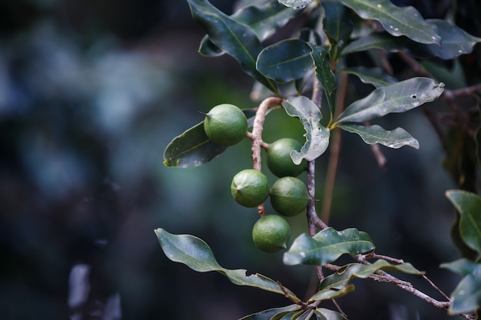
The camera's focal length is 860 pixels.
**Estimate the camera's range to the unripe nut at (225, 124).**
It's 59 centimeters away.

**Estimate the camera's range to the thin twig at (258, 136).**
It's 60 centimeters away.

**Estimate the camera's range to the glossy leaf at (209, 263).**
It's 56 centimeters away.

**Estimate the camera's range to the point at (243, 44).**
It's 64 centimeters away.

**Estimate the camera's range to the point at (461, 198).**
It's 49 centimeters away.

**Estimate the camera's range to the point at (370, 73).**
It's 67 centimeters away.

